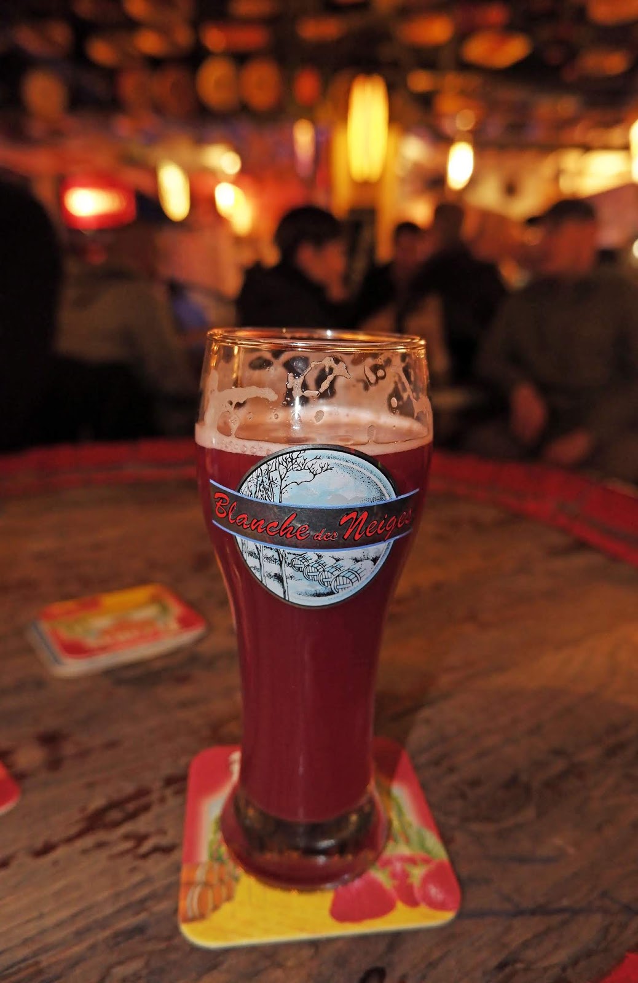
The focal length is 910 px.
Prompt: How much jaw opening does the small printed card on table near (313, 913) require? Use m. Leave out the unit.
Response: 0.092

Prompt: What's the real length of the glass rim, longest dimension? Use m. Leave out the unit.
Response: 0.078

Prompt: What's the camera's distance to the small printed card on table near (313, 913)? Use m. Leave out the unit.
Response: 0.301

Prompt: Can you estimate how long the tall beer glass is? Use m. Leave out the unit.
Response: 0.193

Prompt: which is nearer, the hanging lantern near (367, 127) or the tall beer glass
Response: tall beer glass

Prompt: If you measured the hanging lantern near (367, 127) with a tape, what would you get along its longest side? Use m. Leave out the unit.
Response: 0.300

